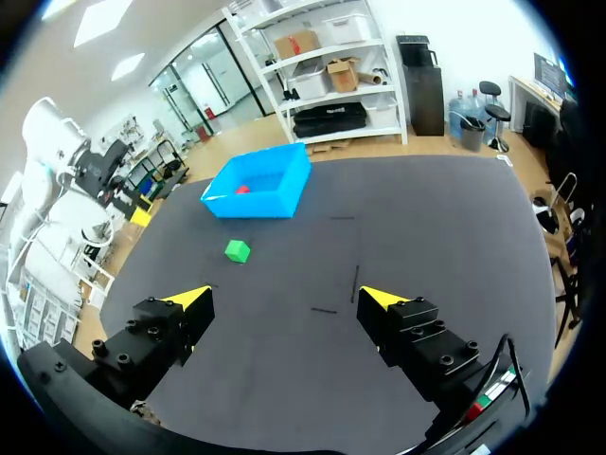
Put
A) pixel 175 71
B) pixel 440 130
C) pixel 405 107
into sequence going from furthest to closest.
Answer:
pixel 175 71
pixel 405 107
pixel 440 130

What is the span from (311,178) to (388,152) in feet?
4.632

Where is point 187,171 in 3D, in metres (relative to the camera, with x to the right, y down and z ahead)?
(-1.802, -0.865, 3.052)

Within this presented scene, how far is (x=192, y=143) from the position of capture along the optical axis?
416.1 centimetres

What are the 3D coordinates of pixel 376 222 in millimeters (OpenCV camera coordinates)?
(138, 2, 312)

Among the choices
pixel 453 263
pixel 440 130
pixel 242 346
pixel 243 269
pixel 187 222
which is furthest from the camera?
pixel 440 130

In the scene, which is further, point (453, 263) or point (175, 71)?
point (175, 71)

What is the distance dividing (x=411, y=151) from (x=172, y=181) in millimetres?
3338

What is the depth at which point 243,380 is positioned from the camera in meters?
0.215

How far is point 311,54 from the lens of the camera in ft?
3.862

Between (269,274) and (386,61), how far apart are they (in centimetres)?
201.3

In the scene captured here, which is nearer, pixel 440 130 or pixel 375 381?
pixel 375 381

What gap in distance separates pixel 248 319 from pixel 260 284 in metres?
0.063

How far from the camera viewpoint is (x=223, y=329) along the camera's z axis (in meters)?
0.284

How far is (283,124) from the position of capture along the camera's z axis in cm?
181.3

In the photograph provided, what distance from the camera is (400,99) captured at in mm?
1241

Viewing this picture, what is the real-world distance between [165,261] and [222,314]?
0.930 ft

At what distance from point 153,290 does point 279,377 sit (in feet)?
1.296

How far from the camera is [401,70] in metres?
1.264

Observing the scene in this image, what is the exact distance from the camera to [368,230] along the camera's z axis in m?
0.308

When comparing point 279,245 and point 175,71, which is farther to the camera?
point 175,71

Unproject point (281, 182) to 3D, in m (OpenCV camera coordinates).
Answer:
(-0.020, -0.070, 0.358)

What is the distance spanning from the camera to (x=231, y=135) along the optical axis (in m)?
3.383
